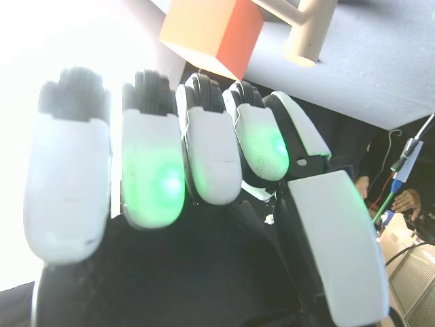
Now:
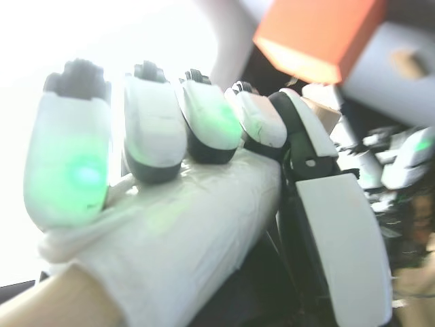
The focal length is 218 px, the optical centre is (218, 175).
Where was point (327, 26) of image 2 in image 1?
[206, 25]
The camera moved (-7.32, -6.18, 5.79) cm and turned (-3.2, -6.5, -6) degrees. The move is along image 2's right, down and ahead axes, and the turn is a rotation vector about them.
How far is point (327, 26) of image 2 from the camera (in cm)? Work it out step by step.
In image 1: (206, 25)
Lens distortion: too large to triangulate
Estimated depth ≈ 20.8 cm
